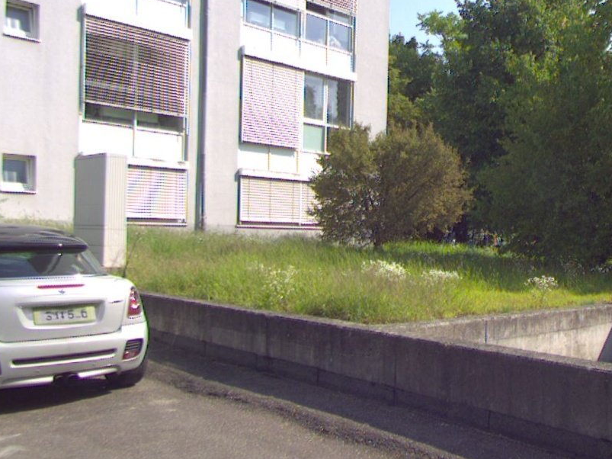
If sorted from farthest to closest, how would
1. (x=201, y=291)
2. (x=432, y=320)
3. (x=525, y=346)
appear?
(x=201, y=291) → (x=525, y=346) → (x=432, y=320)

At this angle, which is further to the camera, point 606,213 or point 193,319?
point 606,213

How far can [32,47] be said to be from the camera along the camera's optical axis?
1663 centimetres

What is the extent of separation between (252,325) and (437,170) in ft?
36.0

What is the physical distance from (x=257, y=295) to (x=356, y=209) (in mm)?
9771

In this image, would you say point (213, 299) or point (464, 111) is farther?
point (464, 111)

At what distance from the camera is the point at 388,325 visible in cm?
610

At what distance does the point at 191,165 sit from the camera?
63.5 feet

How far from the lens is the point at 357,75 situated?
76.3 ft

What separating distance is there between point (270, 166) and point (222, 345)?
45.3ft

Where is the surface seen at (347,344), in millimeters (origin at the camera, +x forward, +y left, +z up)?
(6196, -346, -903)

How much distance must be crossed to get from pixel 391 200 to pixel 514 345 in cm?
1111

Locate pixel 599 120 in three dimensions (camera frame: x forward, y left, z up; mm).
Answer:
(12718, -5135, 1837)

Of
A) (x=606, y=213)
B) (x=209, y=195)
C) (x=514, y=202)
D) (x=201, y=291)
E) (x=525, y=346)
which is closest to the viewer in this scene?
(x=525, y=346)

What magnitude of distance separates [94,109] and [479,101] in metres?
17.2

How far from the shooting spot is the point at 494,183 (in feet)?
47.7

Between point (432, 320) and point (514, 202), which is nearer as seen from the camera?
point (432, 320)

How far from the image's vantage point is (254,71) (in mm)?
20580

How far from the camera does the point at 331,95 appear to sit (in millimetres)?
26407

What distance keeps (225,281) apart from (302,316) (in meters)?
2.28

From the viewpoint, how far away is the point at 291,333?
269 inches

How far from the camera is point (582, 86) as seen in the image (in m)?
14.0

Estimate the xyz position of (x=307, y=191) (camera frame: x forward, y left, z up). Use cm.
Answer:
(2197, -9, 105)
